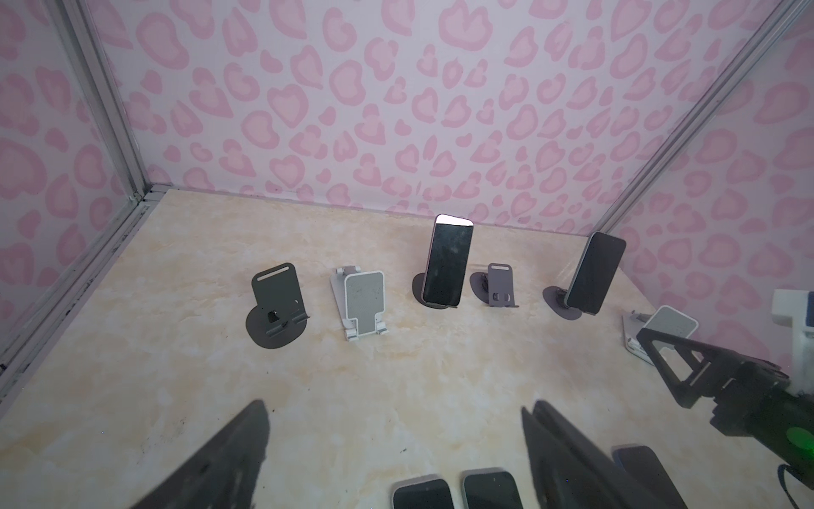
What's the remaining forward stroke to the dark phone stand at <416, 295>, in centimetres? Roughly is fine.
39 cm

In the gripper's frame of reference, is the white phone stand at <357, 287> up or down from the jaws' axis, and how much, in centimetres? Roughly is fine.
15 cm down

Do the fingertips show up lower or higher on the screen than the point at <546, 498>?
higher

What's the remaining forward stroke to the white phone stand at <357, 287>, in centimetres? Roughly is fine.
31 cm

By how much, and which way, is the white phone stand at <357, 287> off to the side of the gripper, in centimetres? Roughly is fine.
5 cm to the left

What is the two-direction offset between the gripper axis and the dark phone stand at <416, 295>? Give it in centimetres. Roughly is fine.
4 cm to the right, 22 cm down

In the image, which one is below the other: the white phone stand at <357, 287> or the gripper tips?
the gripper tips

